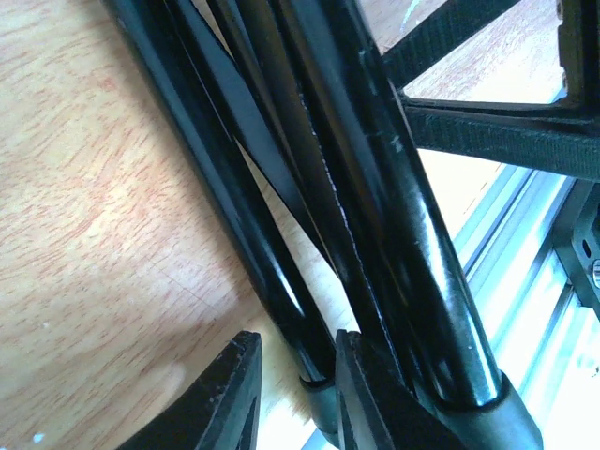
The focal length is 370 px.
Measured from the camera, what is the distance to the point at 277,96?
8.0 cm

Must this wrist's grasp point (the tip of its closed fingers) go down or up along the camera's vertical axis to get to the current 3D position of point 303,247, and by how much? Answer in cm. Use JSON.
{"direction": "up", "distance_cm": 2.6}

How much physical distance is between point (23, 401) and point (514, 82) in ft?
0.78

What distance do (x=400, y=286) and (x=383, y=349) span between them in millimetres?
21

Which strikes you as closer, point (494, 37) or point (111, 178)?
point (111, 178)

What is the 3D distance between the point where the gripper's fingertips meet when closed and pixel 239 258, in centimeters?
2.9

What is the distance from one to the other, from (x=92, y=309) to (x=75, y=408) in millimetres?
21

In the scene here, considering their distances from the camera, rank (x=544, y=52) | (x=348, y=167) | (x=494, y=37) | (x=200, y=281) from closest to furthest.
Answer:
1. (x=348, y=167)
2. (x=200, y=281)
3. (x=494, y=37)
4. (x=544, y=52)

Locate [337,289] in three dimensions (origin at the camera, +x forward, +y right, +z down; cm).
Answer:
(12.0, 1.3, 2.2)

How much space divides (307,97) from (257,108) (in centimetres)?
2.2

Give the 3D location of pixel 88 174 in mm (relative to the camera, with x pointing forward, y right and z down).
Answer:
(85, -49, -11)

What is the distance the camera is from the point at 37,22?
0.08m

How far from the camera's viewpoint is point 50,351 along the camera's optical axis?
79 mm

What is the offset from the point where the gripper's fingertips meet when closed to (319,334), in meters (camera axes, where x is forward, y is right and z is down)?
(0.006, 0.005, -0.003)

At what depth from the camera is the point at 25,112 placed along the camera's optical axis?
0.08 m

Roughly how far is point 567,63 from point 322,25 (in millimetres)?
76

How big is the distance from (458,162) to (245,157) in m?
0.10

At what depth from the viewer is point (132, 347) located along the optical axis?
8.7 cm

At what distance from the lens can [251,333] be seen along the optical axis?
0.308 feet

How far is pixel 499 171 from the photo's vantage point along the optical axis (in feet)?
0.58

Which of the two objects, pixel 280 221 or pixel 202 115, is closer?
pixel 202 115

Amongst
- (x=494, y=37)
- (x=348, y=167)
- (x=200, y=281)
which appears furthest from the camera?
(x=494, y=37)

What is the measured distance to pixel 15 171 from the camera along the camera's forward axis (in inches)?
3.08

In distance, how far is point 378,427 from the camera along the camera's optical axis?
0.06 m

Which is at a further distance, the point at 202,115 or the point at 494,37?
the point at 494,37

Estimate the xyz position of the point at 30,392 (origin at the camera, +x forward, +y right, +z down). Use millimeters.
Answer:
(76, -56, 36)

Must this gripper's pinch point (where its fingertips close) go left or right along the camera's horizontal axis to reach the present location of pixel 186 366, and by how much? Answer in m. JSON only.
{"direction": "left", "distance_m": 0.029}
